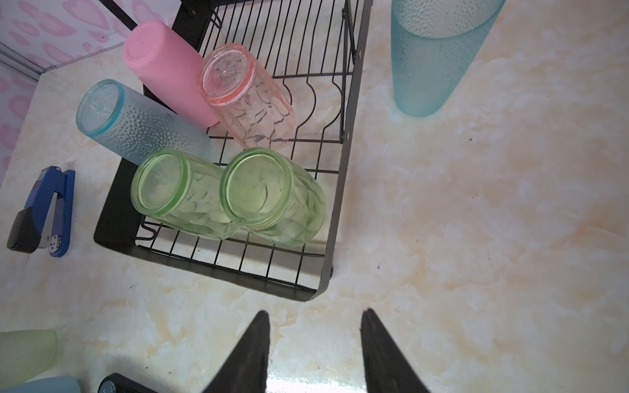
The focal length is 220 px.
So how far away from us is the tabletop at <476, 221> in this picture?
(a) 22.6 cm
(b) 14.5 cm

(a)

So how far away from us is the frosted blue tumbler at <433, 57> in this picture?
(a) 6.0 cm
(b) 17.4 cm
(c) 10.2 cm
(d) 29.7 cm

(b)

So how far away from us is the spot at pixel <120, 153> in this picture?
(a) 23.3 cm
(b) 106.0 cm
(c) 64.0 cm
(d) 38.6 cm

(a)

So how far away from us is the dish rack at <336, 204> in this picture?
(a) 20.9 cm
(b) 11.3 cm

(a)

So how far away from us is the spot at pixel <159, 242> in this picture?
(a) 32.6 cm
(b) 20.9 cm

(a)

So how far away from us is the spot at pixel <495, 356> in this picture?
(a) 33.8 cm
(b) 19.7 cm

(b)

